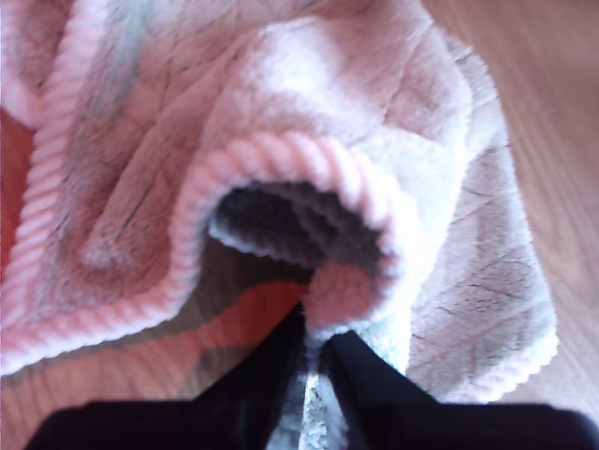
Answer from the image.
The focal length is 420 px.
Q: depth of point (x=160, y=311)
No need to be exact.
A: It's 5 in away.
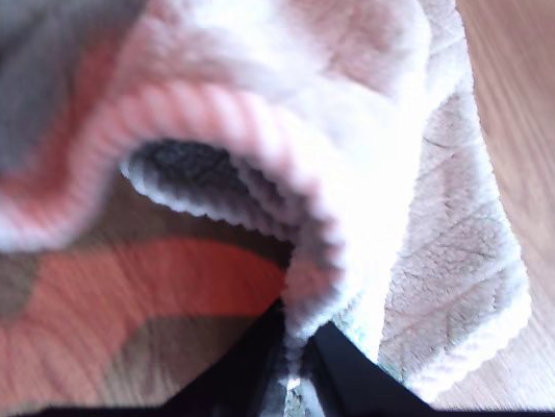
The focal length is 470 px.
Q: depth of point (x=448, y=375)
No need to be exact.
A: It's 6 in away.
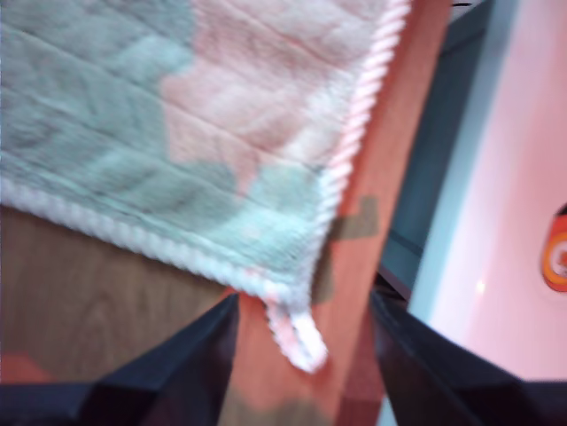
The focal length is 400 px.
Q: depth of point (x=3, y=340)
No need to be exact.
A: It's 6 in away.
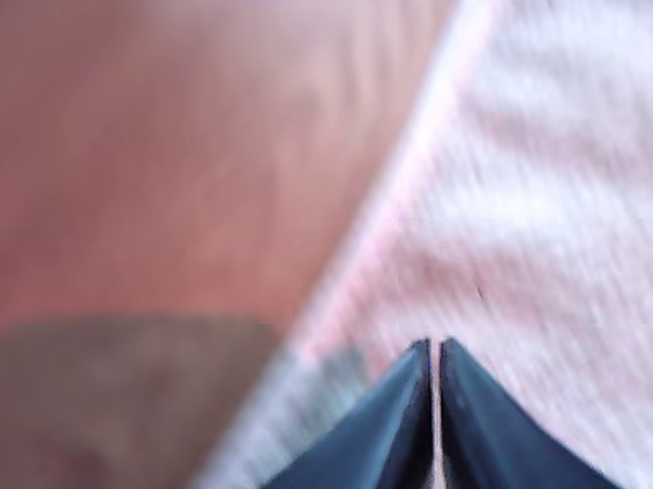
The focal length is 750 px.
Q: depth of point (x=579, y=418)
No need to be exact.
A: It's 8 in away.
